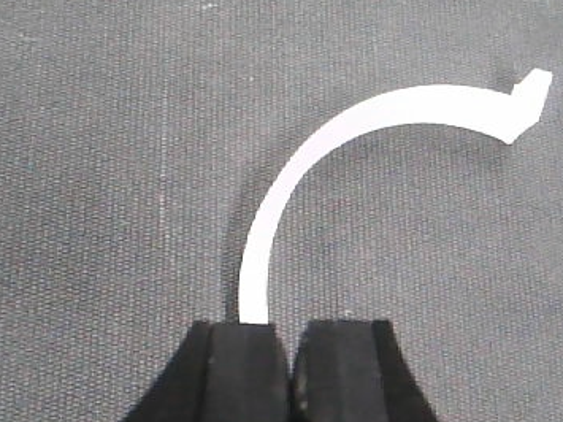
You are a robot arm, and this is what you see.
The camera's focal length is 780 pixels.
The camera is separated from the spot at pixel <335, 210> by 31.2 centimeters.
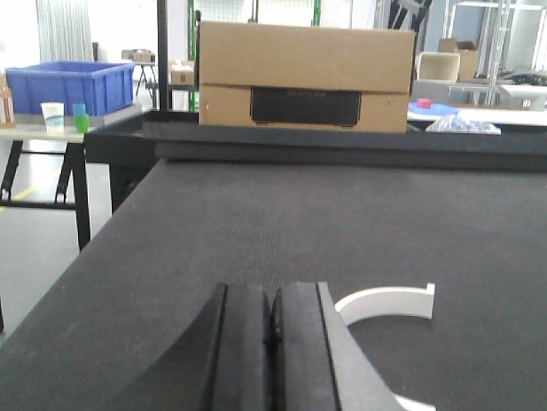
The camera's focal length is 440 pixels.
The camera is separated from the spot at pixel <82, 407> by 30.8 centimeters.
